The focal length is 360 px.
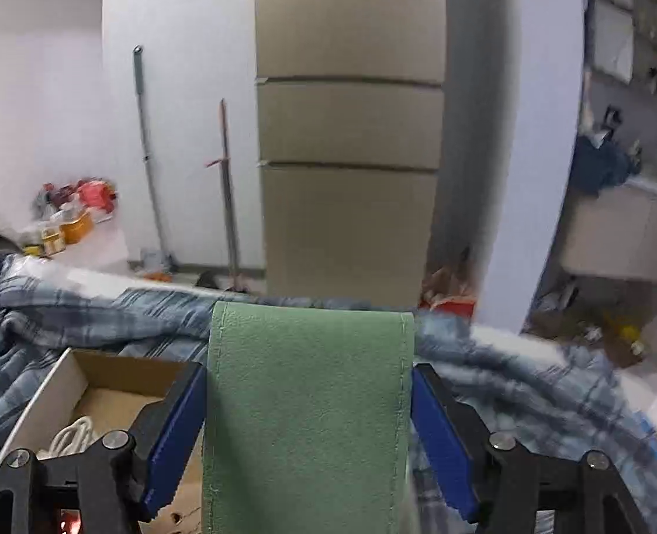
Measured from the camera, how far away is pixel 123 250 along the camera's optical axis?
79.85 inches

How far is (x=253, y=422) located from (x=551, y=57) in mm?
1224

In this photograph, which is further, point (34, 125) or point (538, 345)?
point (34, 125)

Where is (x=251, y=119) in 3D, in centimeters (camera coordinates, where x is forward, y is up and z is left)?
(141.3, 62.8, 32.1)

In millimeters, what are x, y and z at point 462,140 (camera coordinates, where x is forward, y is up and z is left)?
(1346, 518, -557)

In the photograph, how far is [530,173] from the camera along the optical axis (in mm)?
1000

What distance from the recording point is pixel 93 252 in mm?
2015

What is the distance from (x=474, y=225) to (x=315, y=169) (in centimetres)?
69.9

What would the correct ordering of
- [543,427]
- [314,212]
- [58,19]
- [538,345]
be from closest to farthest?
1. [543,427]
2. [538,345]
3. [314,212]
4. [58,19]

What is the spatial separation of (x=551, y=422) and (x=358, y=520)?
197mm

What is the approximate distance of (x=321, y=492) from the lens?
100mm

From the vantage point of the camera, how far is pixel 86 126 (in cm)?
245.1

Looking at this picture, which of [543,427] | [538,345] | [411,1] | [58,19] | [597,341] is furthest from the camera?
[58,19]

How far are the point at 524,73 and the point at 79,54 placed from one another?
3230 millimetres

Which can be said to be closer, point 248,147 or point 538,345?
point 538,345

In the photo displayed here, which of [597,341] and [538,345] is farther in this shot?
[597,341]

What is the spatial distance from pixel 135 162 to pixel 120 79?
43.1cm

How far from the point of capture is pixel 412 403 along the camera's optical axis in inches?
4.38

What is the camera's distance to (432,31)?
0.784 metres

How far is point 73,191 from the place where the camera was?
7.627 feet

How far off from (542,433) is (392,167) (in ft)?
2.851

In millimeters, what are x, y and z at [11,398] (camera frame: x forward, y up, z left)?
(196, -109, 261)

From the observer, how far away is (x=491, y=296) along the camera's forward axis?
123.9 centimetres
